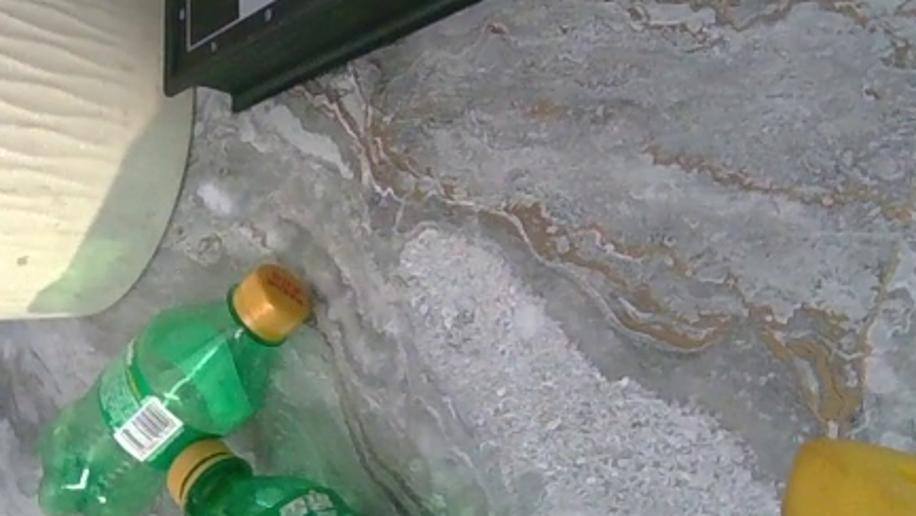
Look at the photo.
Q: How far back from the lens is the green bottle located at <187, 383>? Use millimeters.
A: 341
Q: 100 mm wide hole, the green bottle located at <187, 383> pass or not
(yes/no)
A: Yes.
